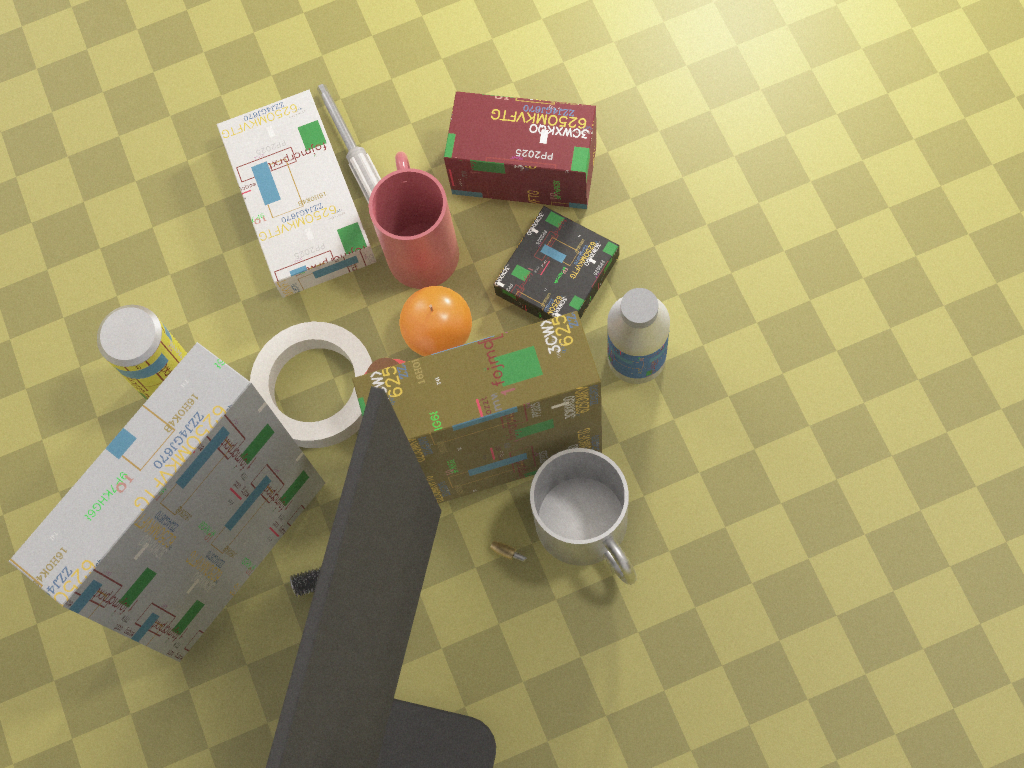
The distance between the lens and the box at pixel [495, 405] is 1.07 m.
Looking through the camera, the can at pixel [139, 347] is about 1.17 m away.
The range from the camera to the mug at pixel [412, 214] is 1.31 m.
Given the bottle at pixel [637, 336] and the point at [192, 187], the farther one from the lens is the point at [192, 187].
